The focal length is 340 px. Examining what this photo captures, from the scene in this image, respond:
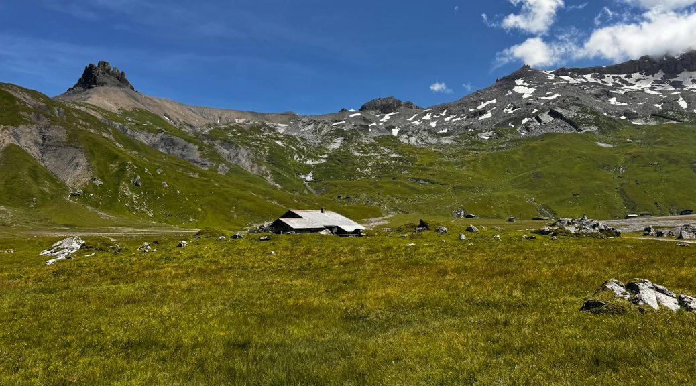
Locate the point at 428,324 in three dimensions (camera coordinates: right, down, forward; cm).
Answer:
(281, 456, 1199)

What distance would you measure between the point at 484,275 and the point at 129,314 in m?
18.4

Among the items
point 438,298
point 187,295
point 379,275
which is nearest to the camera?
point 438,298

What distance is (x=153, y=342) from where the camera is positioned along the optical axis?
1141cm

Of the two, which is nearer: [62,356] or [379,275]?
[62,356]

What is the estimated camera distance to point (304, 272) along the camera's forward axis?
26203mm

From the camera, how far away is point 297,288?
774 inches

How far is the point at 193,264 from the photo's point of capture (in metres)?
30.8

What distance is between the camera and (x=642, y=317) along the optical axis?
33.4 ft

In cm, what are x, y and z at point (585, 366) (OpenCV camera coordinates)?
(524, 382, 759)

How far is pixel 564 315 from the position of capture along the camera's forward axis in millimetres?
11352

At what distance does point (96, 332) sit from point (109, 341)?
4.60 ft

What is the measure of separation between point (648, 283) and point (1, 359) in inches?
844

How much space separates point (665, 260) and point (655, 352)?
20.3 m

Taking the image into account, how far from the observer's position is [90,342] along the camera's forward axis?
11352mm

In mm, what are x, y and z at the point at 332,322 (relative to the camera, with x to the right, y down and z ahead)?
(-580, 4963, 13242)

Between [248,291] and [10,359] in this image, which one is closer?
[10,359]

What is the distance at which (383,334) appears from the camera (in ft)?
36.5

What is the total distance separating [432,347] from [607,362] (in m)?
3.90

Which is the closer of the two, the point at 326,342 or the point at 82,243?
the point at 326,342

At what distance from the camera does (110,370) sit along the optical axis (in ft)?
30.2

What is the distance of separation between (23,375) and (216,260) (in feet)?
80.1

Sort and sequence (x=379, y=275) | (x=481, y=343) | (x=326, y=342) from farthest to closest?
(x=379, y=275)
(x=326, y=342)
(x=481, y=343)
